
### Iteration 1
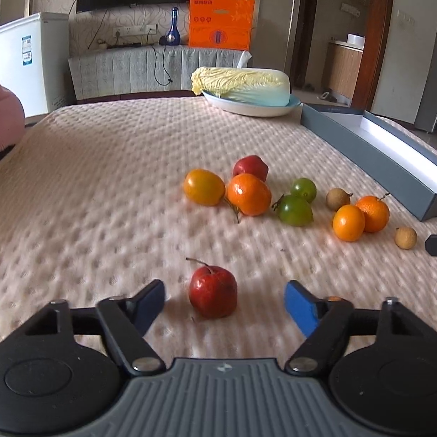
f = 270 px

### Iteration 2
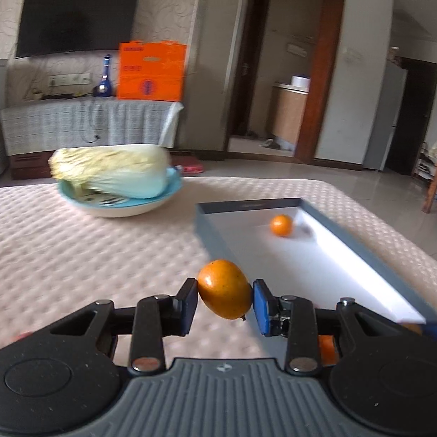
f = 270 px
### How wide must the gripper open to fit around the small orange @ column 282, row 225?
1.3 inches

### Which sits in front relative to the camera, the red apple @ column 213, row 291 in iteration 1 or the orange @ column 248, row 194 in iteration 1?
the red apple

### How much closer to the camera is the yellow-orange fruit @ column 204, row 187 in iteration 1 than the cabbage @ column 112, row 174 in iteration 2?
4.8 inches

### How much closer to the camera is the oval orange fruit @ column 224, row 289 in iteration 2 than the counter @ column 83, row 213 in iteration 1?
3.1 inches

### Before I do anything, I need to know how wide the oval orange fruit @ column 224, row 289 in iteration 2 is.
1.1 inches

